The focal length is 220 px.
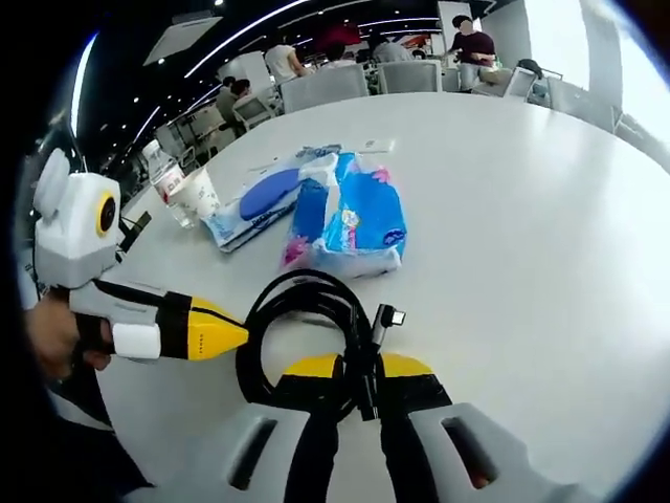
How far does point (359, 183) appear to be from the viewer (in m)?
0.212

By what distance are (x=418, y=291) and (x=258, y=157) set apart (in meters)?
0.503

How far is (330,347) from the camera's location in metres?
0.145

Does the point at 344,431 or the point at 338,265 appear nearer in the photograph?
the point at 344,431

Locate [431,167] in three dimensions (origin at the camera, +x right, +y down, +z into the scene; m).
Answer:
(0.104, -0.120, 0.266)

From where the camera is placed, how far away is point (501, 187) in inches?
8.47

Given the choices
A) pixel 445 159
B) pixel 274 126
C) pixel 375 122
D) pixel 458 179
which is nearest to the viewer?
pixel 458 179

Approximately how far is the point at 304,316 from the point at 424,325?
9.0 cm

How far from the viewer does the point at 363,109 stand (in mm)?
574

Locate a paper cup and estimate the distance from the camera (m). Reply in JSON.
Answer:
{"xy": [196, 192], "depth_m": 0.252}

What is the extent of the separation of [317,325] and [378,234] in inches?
3.32

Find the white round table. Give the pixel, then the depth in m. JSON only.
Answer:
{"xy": [523, 210], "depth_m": 0.185}

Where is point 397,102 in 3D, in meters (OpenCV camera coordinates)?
(0.141, -0.500, 0.582)

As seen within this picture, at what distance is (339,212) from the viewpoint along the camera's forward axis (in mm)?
166

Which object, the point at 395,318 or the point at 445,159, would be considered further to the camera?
the point at 445,159

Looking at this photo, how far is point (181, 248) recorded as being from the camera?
294 mm

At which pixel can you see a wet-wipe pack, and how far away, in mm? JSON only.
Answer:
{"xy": [257, 199], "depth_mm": 280}

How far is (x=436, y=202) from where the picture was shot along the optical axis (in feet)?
0.715

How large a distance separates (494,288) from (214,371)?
0.240 meters

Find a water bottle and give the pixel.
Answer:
[168, 189]

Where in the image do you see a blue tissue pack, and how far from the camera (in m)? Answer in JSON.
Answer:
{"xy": [356, 215], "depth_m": 0.183}

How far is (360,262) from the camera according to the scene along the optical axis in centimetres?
15.9
